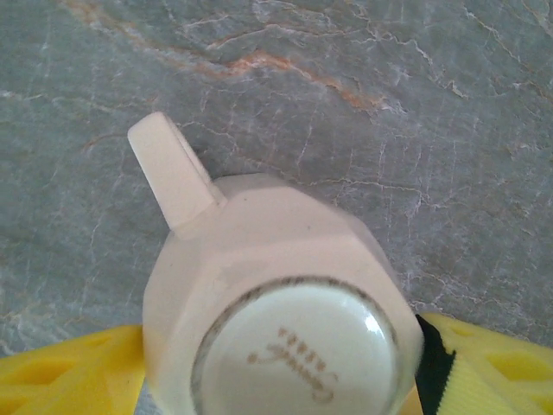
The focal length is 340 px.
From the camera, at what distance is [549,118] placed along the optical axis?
0.715ft

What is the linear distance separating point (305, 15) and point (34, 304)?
19.8 centimetres

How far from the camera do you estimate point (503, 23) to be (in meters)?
0.201

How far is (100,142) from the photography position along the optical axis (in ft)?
0.527

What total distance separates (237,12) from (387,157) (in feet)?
0.365

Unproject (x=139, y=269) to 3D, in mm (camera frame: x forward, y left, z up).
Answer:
(172, 67, -31)

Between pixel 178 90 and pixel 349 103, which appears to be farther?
pixel 349 103

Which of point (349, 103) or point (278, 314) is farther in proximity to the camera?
point (349, 103)

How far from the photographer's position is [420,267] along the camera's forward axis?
21.0 cm

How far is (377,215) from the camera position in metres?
0.199

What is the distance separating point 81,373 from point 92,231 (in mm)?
113

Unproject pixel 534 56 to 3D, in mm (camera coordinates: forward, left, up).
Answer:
(209, -163, 94)

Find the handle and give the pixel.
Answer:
[168,173]

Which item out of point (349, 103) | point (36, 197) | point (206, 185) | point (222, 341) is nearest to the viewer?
point (222, 341)

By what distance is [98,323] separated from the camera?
0.171 metres

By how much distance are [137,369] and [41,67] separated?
0.464 ft

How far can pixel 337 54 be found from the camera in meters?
0.181

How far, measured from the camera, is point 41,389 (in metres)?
0.061
